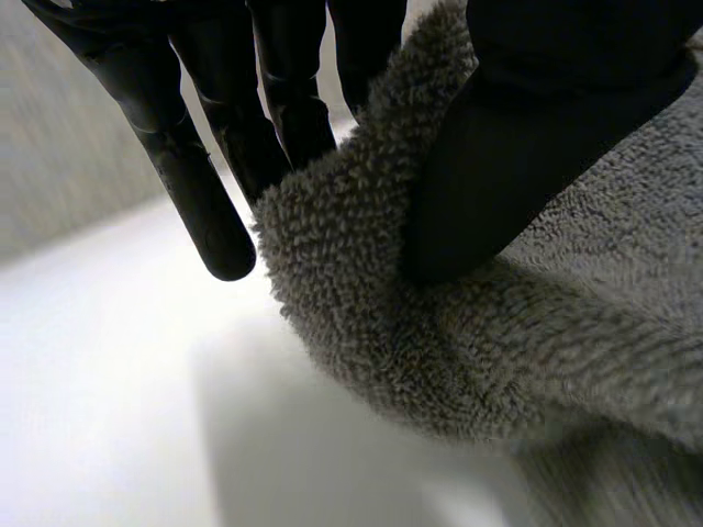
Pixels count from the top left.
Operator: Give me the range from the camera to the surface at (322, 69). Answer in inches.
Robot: 27.3 in.
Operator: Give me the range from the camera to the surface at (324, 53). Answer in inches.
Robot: 27.0 in.
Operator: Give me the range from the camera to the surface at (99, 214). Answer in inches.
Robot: 24.6 in.
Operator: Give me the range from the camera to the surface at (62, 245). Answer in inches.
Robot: 22.9 in.
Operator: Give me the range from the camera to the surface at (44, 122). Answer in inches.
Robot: 22.1 in.
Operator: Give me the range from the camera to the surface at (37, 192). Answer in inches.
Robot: 23.0 in.
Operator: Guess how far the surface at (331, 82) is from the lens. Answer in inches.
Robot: 27.9 in.
